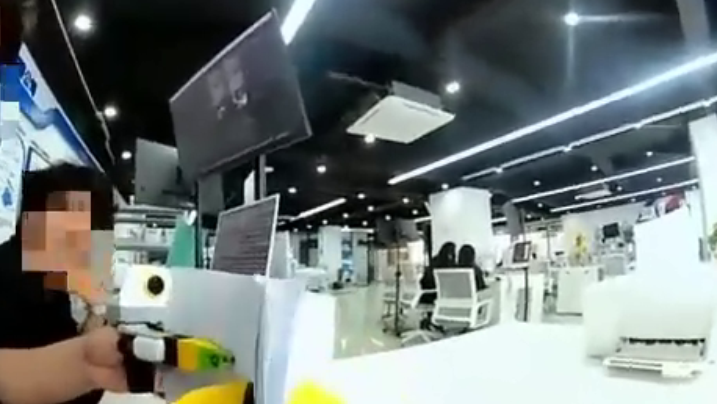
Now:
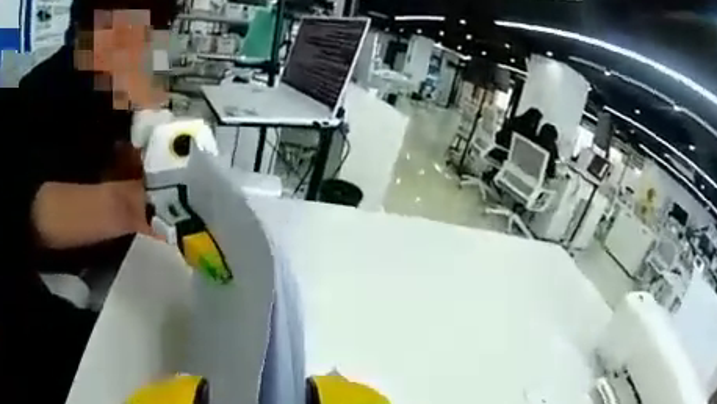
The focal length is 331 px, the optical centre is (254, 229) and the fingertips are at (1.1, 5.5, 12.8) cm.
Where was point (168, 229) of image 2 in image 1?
[154, 343]
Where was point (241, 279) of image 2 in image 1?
[239, 356]
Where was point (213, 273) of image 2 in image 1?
[214, 359]
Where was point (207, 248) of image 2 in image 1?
[204, 342]
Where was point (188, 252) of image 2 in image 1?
[182, 355]
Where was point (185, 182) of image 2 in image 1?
[160, 317]
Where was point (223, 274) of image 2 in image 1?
[225, 356]
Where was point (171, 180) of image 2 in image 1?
[146, 318]
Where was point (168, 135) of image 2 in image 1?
[140, 277]
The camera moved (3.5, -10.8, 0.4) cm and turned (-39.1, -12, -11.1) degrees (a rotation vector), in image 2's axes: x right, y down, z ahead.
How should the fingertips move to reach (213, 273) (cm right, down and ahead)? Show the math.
Same point in image 1: (214, 359)
Lens distortion: small
Corrected for the turn = (214, 359) rotated by (39.1, 12, 11.1) degrees = (285, 121)
Parallax in y = 121 - 273 = -152 px
Pixels from centre = 121 - 229 = -108 px
Depth = (focal length · move down - pixels from centre · move ahead) / parallax = (331 · (-10.8) - (-108) · 0.4) / (-152) = (-3574.8 - (-43.2)) / (-152) = -3531.6 / (-152) = 23.2 cm
Right of the camera = (x - centre x) · depth / focal length = (213 - 254) · 23.2 / 331 = -2.9 cm
Down from the camera = (y - centre y) · depth / focal length = (273 - 229) · 23.2 / 331 = 3.1 cm
From the fingertips = (right, down, depth) - fingertips = (-2.9, 3.1, 23.2) - (1.1, 5.5, 12.8) = (-4.0, -2.4, 10.4) cm
Between the fingers? no
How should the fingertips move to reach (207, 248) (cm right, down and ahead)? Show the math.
Same point in image 1: (204, 342)
Lens distortion: small
Corrected for the turn = (204, 342) rotated by (39.1, 12, 11.1) degrees = (278, 103)
Parallax in y = 103 - 248 = -145 px
Pixels from centre = 103 - 229 = -126 px
Depth = (focal length · move down - pixels from centre · move ahead) / parallax = (331 · (-10.8) - (-126) · 0.4) / (-145) = (-3574.8 - (-50.4)) / (-145) = -3524.4 / (-145) = 24.3 cm
Right of the camera = (x - centre x) · depth / focal length = (207 - 254) · 24.3 / 331 = -3.5 cm
Down from the camera = (y - centre y) · depth / focal length = (248 - 229) · 24.3 / 331 = 1.4 cm
From the fingertips = (right, down, depth) - fingertips = (-3.5, 1.4, 24.3) - (1.1, 5.5, 12.8) = (-4.6, -4.1, 11.5) cm
Between the fingers? no
